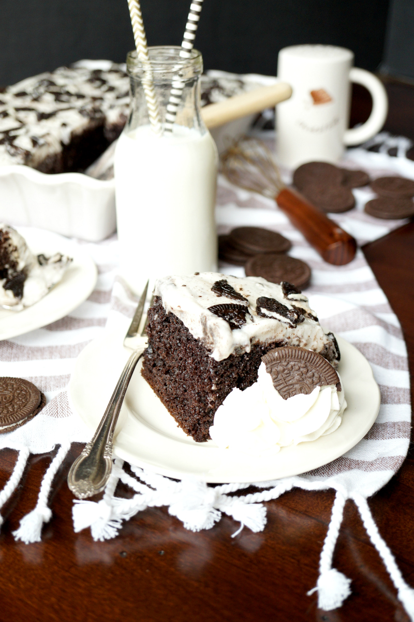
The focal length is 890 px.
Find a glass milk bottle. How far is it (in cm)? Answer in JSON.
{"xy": [164, 176], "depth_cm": 58.2}
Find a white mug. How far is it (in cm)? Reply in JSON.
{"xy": [322, 104], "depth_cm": 80.9}
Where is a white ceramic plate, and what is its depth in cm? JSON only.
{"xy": [207, 459], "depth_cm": 45.6}
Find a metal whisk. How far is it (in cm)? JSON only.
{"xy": [296, 208], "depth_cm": 72.0}
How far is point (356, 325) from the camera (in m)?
0.586
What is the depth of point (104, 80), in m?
0.858
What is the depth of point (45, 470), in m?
0.469
